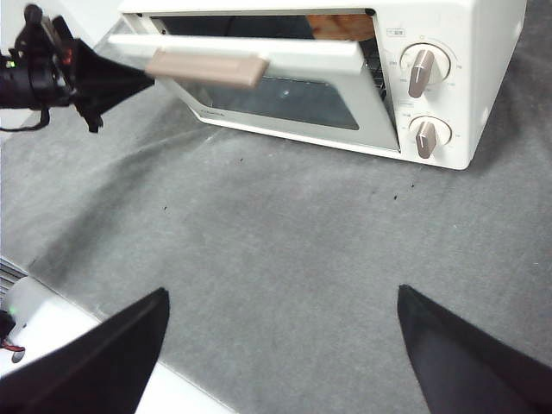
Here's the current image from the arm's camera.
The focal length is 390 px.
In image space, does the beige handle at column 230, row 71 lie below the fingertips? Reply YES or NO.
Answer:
NO
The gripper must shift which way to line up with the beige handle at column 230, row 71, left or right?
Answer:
left
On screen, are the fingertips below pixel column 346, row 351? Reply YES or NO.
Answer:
NO
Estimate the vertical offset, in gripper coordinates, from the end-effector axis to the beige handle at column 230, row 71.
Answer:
up by 58 millimeters
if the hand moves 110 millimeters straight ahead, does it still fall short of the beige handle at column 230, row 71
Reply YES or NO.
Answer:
YES
